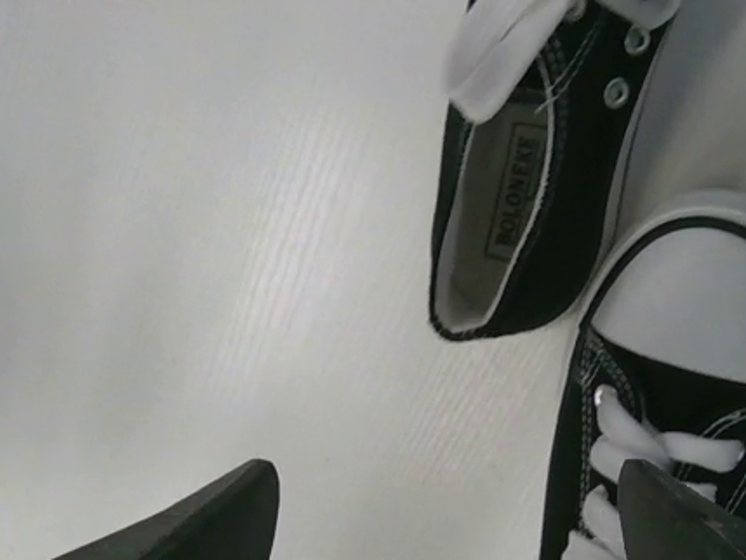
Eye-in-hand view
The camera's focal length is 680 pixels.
How far are the pincers' tips from the black canvas sneaker located at (555, 87)? My estimate: 112mm.
How far are the pincers' tips from the black-and-white sneaker located at (701, 357)? My estimate: 104mm.
